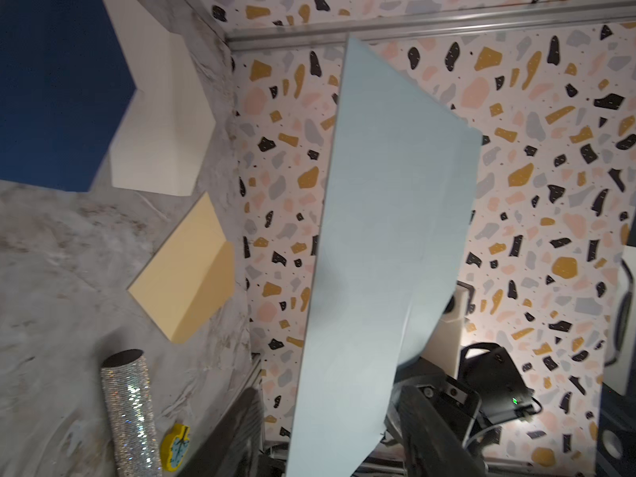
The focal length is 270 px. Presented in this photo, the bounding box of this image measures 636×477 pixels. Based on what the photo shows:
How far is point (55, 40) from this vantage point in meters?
0.26

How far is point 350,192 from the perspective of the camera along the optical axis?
0.09m

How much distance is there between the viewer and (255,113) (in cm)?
64.8

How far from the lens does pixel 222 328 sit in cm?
55.2

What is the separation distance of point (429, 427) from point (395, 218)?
68mm

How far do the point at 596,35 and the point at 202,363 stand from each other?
0.98 meters

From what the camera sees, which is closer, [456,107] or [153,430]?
[153,430]

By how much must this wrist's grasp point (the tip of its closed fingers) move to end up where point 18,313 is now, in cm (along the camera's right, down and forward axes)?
(-25.1, 0.4, 13.8)

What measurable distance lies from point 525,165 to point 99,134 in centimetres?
76.7

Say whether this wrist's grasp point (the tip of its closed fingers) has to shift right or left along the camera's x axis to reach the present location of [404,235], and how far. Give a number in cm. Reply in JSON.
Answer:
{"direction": "right", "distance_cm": 3.4}

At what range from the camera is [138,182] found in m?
0.35

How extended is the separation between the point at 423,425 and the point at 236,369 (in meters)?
0.63

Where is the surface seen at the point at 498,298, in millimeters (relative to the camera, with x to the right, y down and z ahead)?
(464, 145, 655)

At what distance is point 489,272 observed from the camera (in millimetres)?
647

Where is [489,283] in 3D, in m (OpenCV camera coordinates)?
(0.436, 0.107, 0.651)

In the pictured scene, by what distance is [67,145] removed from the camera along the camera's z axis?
264 millimetres

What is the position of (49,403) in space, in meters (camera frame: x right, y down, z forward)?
(-0.244, 0.141, 0.251)

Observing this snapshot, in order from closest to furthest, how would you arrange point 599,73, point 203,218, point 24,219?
point 24,219, point 203,218, point 599,73

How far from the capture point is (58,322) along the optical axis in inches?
10.18

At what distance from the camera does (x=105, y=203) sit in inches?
12.01

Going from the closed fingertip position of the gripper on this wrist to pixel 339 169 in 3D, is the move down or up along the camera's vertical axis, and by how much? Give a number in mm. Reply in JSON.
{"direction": "up", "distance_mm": 73}

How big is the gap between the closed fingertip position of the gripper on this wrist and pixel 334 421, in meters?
0.04

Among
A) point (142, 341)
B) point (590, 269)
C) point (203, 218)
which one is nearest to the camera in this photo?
point (142, 341)

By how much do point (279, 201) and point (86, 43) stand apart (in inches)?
16.85

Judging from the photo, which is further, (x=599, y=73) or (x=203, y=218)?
(x=599, y=73)

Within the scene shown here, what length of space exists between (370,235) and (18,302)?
29.9cm

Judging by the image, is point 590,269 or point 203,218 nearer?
point 203,218
